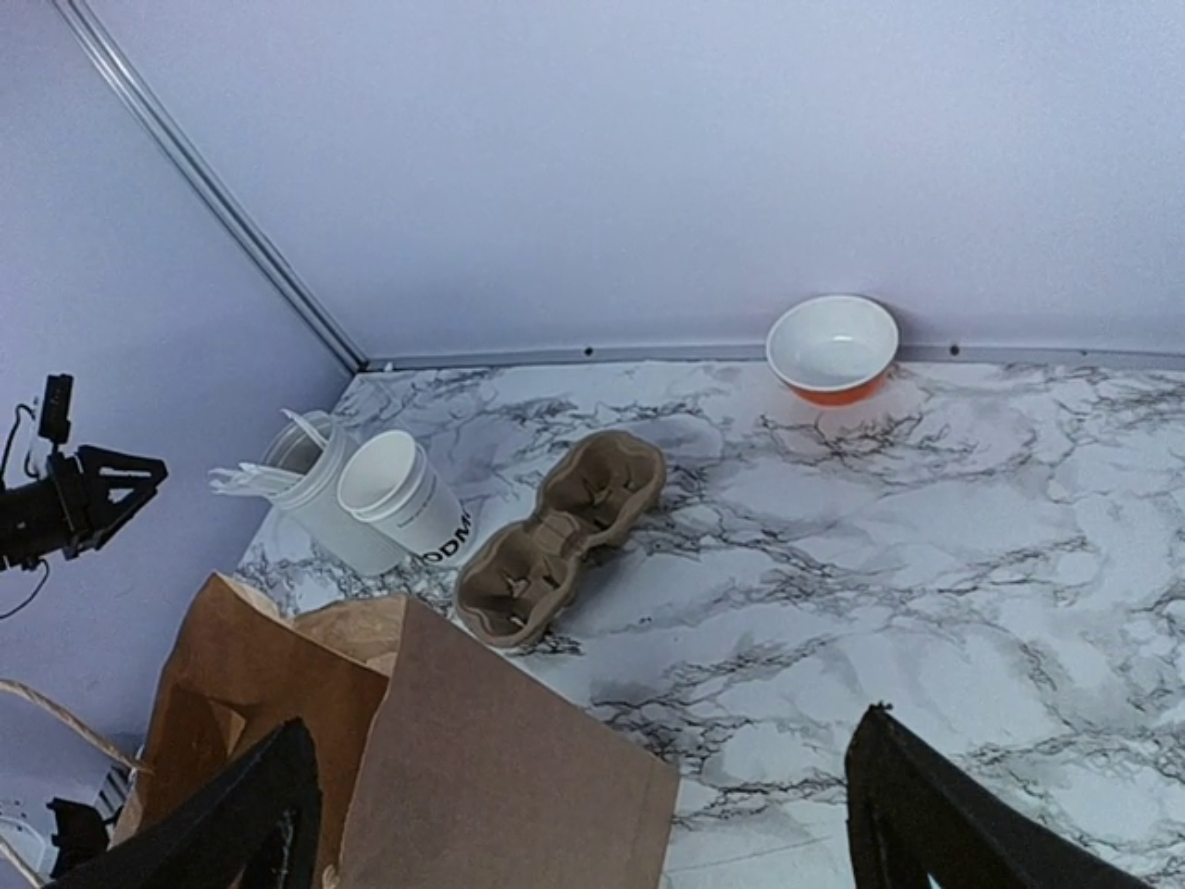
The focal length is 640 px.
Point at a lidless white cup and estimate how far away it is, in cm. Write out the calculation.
Pixel: (389, 486)
Opposite edges: (382, 531), (438, 475)
Apparent size = √((438 - 382)² + (531 - 475)²) = 79 px
Real size ≈ 7.2 cm
Depth = focal length × real size / apparent size = 640 × 7.2 / 79 = 58.3 cm
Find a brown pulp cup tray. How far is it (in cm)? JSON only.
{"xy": [521, 578], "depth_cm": 55.4}
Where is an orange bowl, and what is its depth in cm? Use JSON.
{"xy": [834, 347], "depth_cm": 54.4}
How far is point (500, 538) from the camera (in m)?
0.550
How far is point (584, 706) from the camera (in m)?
0.463
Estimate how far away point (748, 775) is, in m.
0.379
